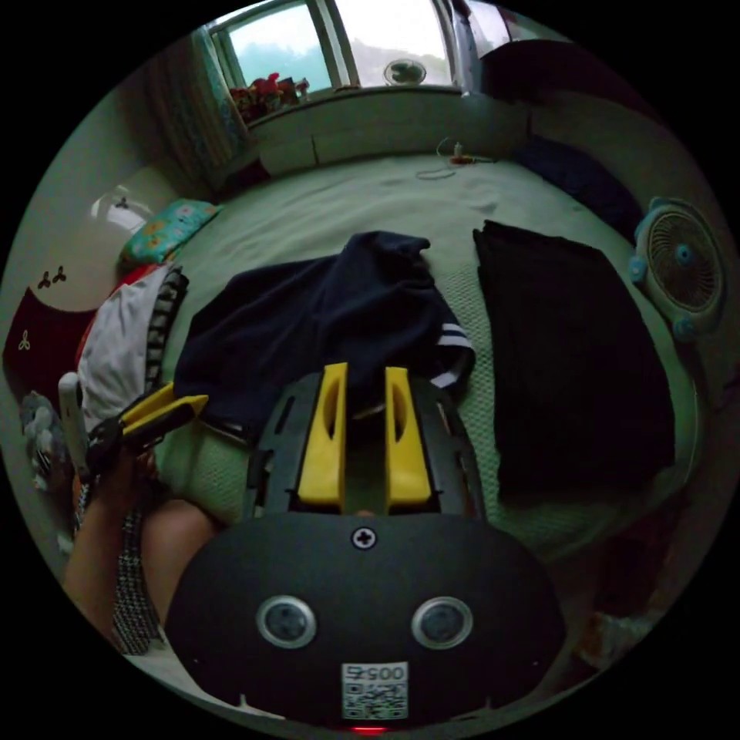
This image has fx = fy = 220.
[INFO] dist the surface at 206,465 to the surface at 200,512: 3.0 inches
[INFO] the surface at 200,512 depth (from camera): 8.6 inches
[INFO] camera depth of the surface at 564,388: 6.6 inches
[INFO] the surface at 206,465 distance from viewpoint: 9.4 inches
